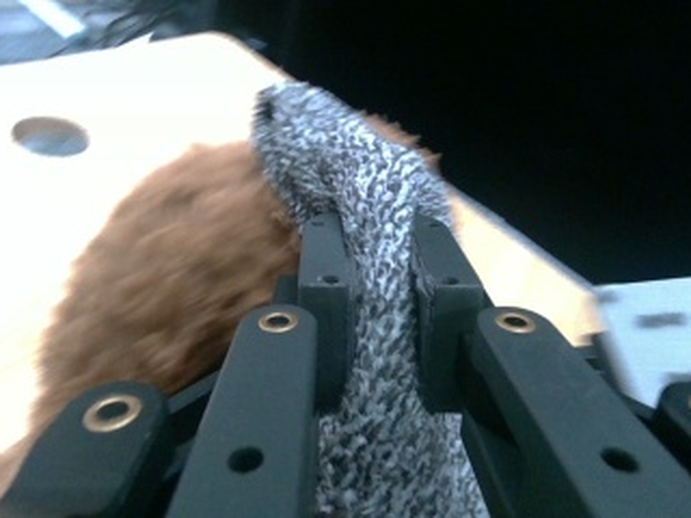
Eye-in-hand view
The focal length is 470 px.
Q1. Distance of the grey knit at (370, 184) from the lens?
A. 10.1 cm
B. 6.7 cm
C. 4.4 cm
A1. A.

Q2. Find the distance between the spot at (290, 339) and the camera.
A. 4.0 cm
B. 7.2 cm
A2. B.

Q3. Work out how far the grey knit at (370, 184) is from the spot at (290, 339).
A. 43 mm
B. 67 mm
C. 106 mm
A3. A.

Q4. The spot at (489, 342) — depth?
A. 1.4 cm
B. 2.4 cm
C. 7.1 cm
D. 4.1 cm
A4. C.

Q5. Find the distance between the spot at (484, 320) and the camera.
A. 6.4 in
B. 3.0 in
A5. B.

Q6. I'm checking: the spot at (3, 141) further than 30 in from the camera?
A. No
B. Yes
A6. A.

